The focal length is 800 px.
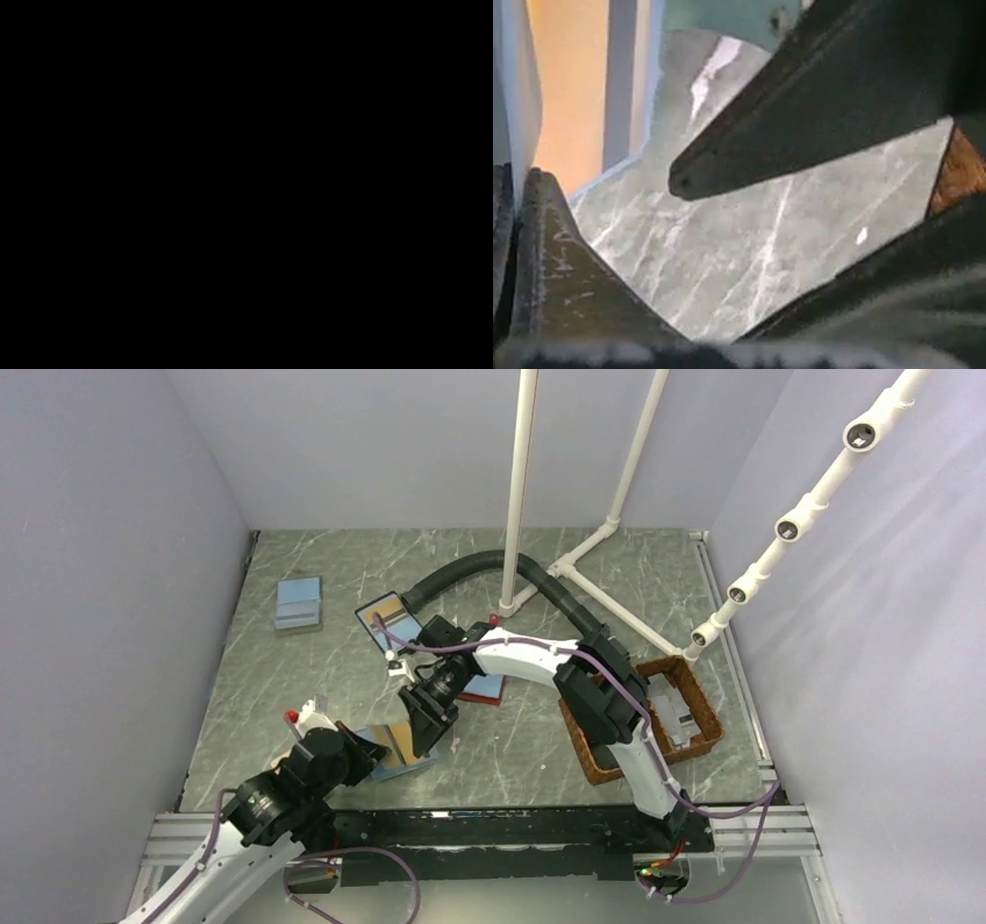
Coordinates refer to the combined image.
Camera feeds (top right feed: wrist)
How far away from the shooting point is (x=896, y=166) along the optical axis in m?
0.426

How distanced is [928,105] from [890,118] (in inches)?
0.40

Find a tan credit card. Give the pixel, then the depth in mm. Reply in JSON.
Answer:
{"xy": [576, 15], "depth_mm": 189}

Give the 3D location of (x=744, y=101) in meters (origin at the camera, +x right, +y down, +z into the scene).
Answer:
(0.001, -0.020, 0.197)

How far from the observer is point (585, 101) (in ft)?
0.668

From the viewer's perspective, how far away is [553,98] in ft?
0.626

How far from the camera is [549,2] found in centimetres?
17.8

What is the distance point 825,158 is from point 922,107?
0.028 meters

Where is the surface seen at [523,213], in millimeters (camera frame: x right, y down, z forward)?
(-32, 5, 115)

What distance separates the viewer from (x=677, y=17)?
243 millimetres

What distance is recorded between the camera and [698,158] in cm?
20.3

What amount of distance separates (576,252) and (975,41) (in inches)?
5.46

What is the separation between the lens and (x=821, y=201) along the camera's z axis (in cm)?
37.3

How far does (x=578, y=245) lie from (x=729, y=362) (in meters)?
0.071

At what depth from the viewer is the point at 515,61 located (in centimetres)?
16.8
